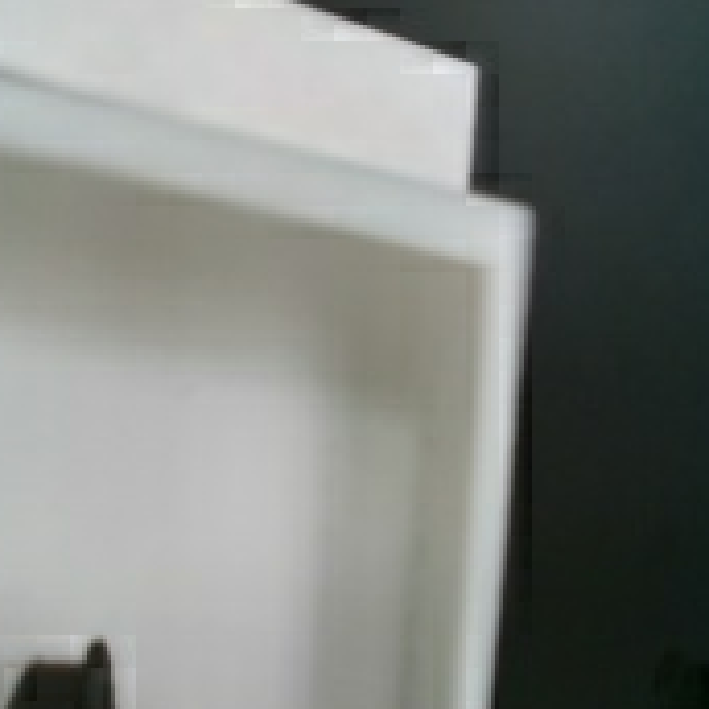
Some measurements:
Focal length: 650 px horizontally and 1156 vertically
Prompt: Depth-wise, pixel [401, 212] or pixel [686, 463]: which comes first?
Response: pixel [401, 212]

Prompt: Determine whether pixel [554, 476] is located at a distance greater than 9 cm from the camera.
Response: yes

Prompt: pixel [645, 488] or pixel [344, 26] nearer to camera
Response: pixel [344, 26]

Prompt: In this picture, how far from the camera is pixel [496, 657] (centimeters)? Round it. Leave out the unit.
Response: 21

